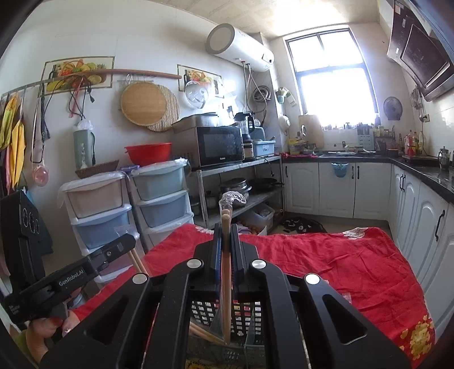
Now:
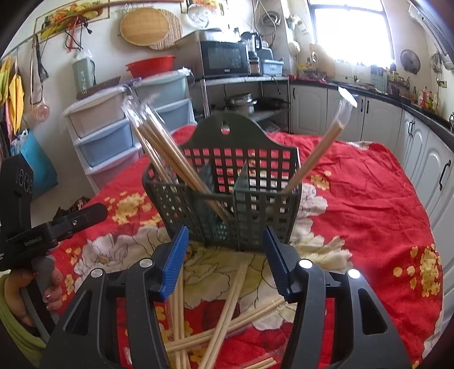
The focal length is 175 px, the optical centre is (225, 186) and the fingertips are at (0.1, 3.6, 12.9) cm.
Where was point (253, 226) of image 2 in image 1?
[260, 348]
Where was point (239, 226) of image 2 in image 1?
[246, 350]
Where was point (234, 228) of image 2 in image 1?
[242, 353]
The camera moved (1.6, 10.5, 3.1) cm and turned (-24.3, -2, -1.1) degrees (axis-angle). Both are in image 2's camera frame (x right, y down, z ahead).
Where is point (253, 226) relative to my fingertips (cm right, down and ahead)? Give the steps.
In image 1: (260, 348)
Lens distortion: too large to triangulate
Estimated depth: about 18.4 cm
Right of the camera = (x - centre x) * depth / focal length = (253 - 225) * 18.4 / 175 = 2.9 cm
Down from the camera = (y - centre y) * depth / focal length = (226 - 186) * 18.4 / 175 = 4.2 cm
From the fingertips = (right, down, depth) - fingertips = (2.9, 4.2, 18.4) - (0.1, 3.6, 12.9) = (2.8, 0.6, 5.5) cm
Between the fingers? no
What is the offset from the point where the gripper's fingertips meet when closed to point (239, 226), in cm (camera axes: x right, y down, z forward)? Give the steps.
In image 1: (246, 350)
Lens distortion: too large to triangulate
Estimated depth: about 18.9 cm
Right of the camera = (x - centre x) * depth / focal length = (239 - 225) * 18.9 / 175 = 1.5 cm
Down from the camera = (y - centre y) * depth / focal length = (226 - 186) * 18.9 / 175 = 4.3 cm
From the fingertips = (right, down, depth) - fingertips = (1.5, 4.3, 18.9) - (0.1, 3.6, 12.9) = (1.4, 0.7, 6.0) cm
Between the fingers? no
